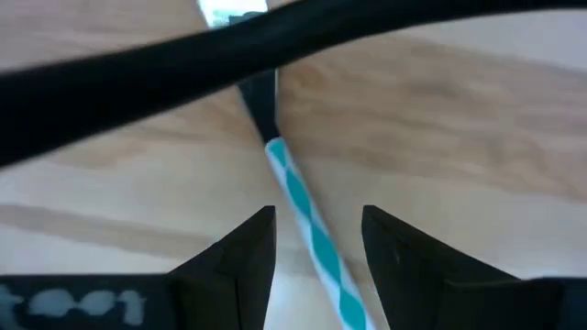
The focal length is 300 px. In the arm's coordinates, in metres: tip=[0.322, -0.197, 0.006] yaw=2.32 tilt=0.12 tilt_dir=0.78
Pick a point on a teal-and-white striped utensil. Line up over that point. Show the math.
Teal-and-white striped utensil: at (310, 228)
Where the gripper would land: (320, 200)
Gap right in the picture ≈ -0.004 m
Gap up in the picture ≈ -0.013 m
Picture right, in the arm's axes = (cos(yaw), sin(yaw)) = (cos(2.32), sin(2.32)) = (-0.681, 0.732)
Picture up, in the arm's axes = (-sin(yaw), cos(yaw)) = (-0.732, -0.681)
Move = gap right × picture right + gap up × picture up = -0.004 × (-0.681, 0.732) + (-0.013) × (-0.732, -0.681) = (0.012, 0.006) m
Target = tip + move = (0.322, -0.197) + (0.012, 0.006) = (0.334, -0.191) m
Length of the move = √(0.012² + 0.006²) = 0.013 m
Lined up to begin with (within 0.02 m)? 0.013 < 0.02, so yes
